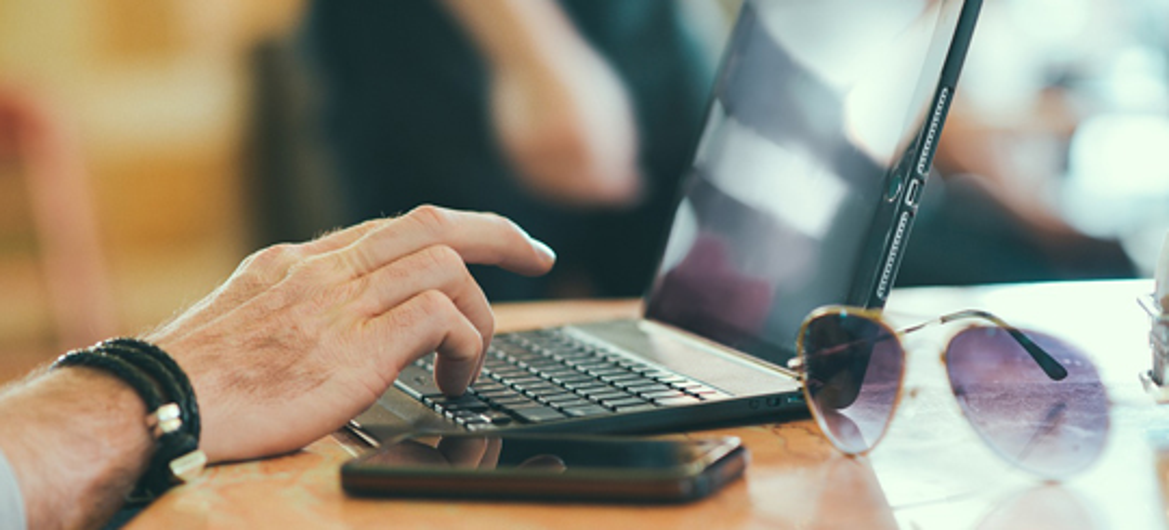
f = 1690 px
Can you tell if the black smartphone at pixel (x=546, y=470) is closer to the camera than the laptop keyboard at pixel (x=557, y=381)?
Yep
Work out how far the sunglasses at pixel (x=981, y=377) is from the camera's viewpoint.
24.3 in
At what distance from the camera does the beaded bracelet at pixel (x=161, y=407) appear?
23.9 in
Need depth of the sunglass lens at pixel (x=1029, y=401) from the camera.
23.9 in
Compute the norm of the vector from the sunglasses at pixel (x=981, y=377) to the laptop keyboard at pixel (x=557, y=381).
6.9 in
